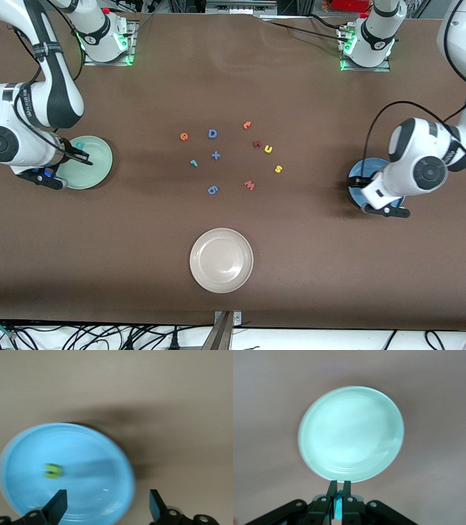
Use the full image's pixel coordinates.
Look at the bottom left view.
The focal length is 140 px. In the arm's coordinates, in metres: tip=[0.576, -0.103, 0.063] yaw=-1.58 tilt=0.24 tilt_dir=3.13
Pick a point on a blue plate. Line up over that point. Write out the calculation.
Blue plate: pixel (94, 455)
Spot straight below the gripper: (110, 466)
Offset right in the picture ≈ -0.025 m
Offset up in the picture ≈ 0.017 m
Picture right, in the arm's axes = (cos(yaw), sin(yaw)) = (cos(-1.58), sin(-1.58)) = (-0.009, -1.000)
Picture up, in the arm's axes = (-sin(yaw), cos(yaw)) = (1.000, -0.009)
Move = offset right × picture right + offset up × picture up = -0.025 × (-0.009, -1.000) + 0.017 × (1.000, -0.009) = (0.017, 0.025) m
New position = tip + move = (0.576, -0.103) + (0.017, 0.025) = (0.593, -0.078) m
Distance to move = √(0.017² + 0.025²) = 0.030 m
Lined up before moving (within 0.02 m)? 0.030 ≥ 0.02, so no
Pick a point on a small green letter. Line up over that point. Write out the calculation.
Small green letter: pixel (53, 471)
Spot straight below the gripper: (110, 466)
Offset right in the picture ≈ -0.094 m
Offset up in the picture ≈ -0.010 m
Picture right, in the arm's axes = (cos(yaw), sin(yaw)) = (cos(-1.58), sin(-1.58)) = (-0.009, -1.000)
Picture up, in the arm's axes = (-sin(yaw), cos(yaw)) = (1.000, -0.009)
Move = offset right × picture right + offset up × picture up = -0.094 × (-0.009, -1.000) + (-0.010) × (1.000, -0.009) = (-0.009, 0.094) m
New position = tip + move = (0.576, -0.103) + (-0.009, 0.094) = (0.567, -0.009) m
Distance to move = √((-0.009)² + 0.094²) = 0.094 m
Lined up before moving (within 0.02 m)? 0.094 ≥ 0.02, so no
